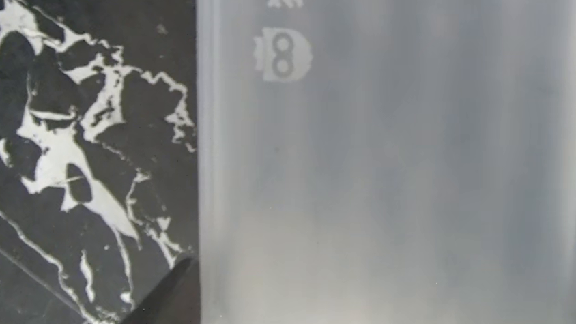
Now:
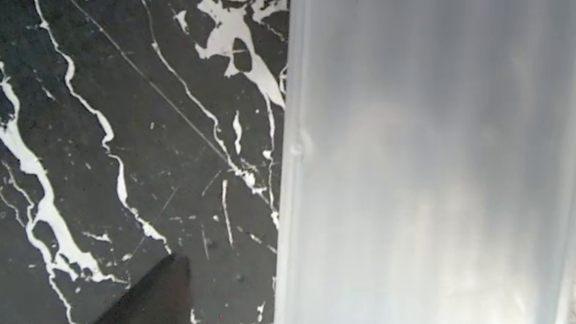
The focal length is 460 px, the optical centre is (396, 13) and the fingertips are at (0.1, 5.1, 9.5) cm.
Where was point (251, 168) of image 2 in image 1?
[110, 317]
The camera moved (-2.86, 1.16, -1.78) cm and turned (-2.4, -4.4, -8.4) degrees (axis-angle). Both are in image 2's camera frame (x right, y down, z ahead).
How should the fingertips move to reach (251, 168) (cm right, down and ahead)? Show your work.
Same point in image 1: (110, 317)
Lens distortion: small
With the camera's turn undone = (110, 317) rotated by (2.4, 4.4, 8.4) degrees = (126, 238)
Shift in x = 126 - 251 = -125 px
Pixels from centre = 126 - 396 = -270 px
Depth = (focal length * move right - pixels from centre * move ahead) / shift = (460 * (-2.86) - (-270) * (-1.78)) / (-125) = (-1315.6 - 480.6) / (-125) = -1796.2 / (-125) = 14.4 cm
Right of the camera: about -4.5 cm
Down from the camera: about 4.5 cm
Offset = (right, down, depth) - fingertips = (-4.5, 4.5, 14.4) - (0.1, 5.1, 9.5) = (-4.6, -0.6, 4.9) cm
Is that point where the fingertips would close? no
